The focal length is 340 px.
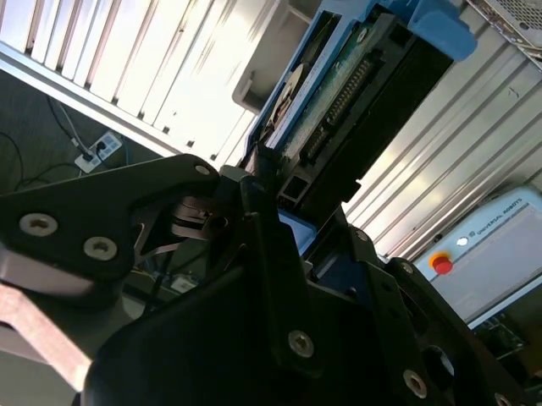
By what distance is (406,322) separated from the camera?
0.091 meters

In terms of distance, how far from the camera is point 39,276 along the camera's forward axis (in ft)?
0.214

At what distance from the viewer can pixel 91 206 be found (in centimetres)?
8.0

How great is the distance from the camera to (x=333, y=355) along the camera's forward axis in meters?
0.077

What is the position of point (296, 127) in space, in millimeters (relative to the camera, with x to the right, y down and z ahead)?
(12, -32, 146)

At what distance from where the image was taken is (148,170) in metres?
0.102

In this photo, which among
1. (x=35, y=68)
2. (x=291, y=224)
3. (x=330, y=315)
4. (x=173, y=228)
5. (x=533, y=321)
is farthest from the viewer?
(x=533, y=321)

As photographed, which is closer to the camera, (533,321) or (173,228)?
(173,228)

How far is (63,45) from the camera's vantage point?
43.7 cm

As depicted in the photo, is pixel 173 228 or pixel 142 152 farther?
pixel 142 152

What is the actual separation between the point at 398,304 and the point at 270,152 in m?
0.086

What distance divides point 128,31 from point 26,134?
1277 millimetres

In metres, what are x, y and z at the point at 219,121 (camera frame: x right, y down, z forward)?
(-0.073, -0.115, 0.489)

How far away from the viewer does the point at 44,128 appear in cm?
137.1

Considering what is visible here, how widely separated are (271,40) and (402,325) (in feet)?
1.338

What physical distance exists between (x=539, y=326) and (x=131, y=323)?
2546 mm

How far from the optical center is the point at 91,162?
1.427 meters

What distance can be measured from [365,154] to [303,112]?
39 millimetres

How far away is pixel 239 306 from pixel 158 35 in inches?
17.47

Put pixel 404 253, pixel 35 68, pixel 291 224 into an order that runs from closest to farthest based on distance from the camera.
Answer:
pixel 291 224 → pixel 35 68 → pixel 404 253

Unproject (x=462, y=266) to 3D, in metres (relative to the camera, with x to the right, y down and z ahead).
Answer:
(0.336, 0.114, 0.580)

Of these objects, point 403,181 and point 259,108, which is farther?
point 403,181

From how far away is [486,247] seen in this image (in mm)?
557
